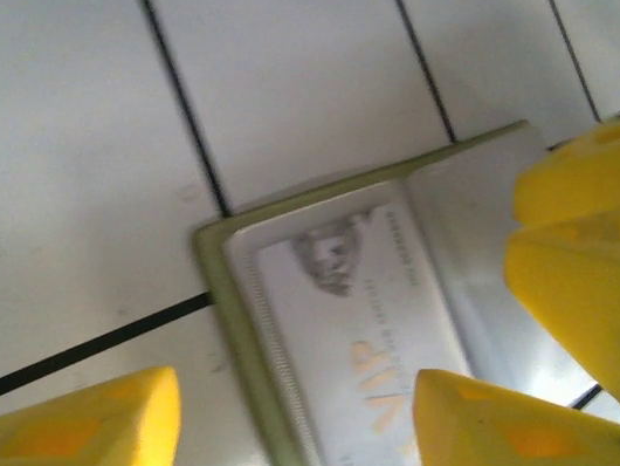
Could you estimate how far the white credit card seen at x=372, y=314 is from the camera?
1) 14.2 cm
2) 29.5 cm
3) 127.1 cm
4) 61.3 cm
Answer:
1
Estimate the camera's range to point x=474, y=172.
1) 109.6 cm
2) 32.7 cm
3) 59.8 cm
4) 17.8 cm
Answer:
4
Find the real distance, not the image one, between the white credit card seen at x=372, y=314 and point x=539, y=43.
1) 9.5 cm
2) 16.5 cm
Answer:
2
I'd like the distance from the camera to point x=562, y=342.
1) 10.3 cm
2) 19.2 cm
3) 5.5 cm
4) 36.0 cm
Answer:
1
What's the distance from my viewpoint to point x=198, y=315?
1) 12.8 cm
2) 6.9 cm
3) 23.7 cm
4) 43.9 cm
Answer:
1
